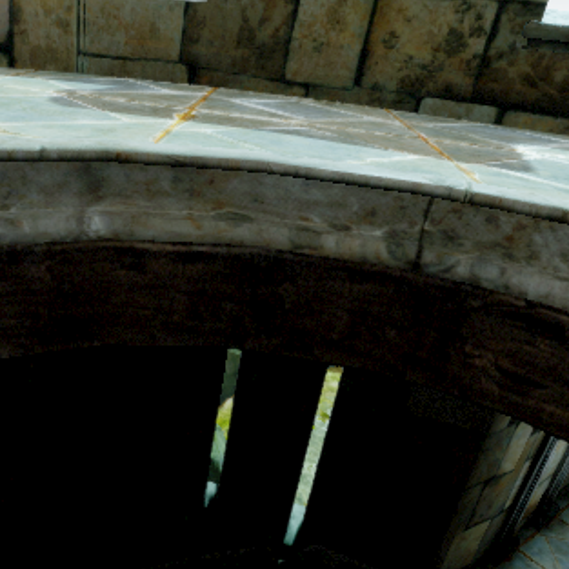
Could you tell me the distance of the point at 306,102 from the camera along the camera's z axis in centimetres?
417

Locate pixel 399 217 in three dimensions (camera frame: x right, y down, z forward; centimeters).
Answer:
(34, -21, 196)

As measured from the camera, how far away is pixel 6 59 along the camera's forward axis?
3.85 m

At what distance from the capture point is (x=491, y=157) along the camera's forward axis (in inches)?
118

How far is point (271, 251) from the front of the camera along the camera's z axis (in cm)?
195

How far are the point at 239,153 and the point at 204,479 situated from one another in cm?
466

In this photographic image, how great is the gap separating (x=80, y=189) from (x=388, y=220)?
0.98 meters

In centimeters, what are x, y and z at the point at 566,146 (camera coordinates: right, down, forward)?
(158, -79, 375)

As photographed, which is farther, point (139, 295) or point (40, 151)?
point (139, 295)

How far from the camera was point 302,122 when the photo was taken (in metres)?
3.24

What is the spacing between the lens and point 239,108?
3.46 m

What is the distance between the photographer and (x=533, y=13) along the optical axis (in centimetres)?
409

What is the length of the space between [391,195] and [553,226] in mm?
462

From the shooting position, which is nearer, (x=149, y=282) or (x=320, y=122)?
(x=149, y=282)

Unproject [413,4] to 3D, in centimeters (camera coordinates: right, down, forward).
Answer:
(81, -185, 418)

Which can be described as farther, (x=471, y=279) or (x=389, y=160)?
(x=389, y=160)

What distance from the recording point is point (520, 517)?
6.66m

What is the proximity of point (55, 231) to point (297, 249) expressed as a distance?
0.75 metres

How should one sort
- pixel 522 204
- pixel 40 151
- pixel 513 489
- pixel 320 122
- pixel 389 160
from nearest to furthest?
pixel 40 151, pixel 522 204, pixel 389 160, pixel 320 122, pixel 513 489

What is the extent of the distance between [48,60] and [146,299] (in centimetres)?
289

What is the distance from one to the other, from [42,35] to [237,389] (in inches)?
133

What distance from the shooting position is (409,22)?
4.22 meters

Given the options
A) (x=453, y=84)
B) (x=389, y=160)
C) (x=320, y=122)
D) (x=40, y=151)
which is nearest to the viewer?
(x=40, y=151)
